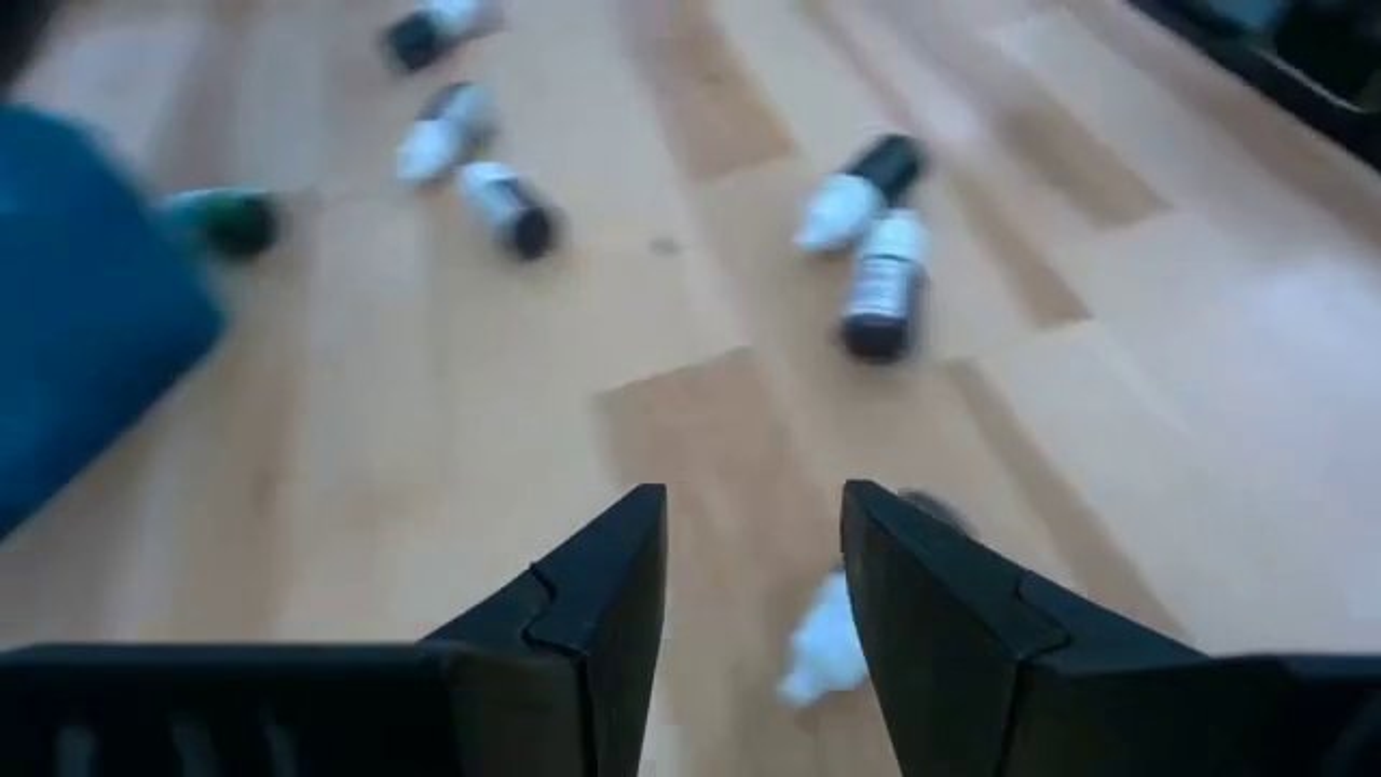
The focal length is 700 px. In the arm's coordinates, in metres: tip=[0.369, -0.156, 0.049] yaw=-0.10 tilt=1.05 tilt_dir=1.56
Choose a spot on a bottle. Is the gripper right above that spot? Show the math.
Bottle: at (831, 639)
Where the gripper would land: (777, 638)
Offset right in the picture ≈ 0.011 m
Offset up in the picture ≈ -0.007 m
Picture right, in the arm's axes = (cos(yaw), sin(yaw)) = (cos(-0.10), sin(-0.10)) = (0.995, -0.100)
Picture up, in the arm's axes = (-sin(yaw), cos(yaw)) = (0.100, 0.995)
Move = offset right · picture right + offset up · picture up = 0.011 · (0.995, -0.100) + (-0.007) · (0.100, 0.995) = (0.010, -0.008) m
Goal = tip + move = (0.369, -0.156) + (0.010, -0.008) = (0.379, -0.164) m
Length of the move = √(0.010² + (-0.008)²) = 0.013 m
Lined up (within 0.02 m)? 0.013 < 0.02, so yes
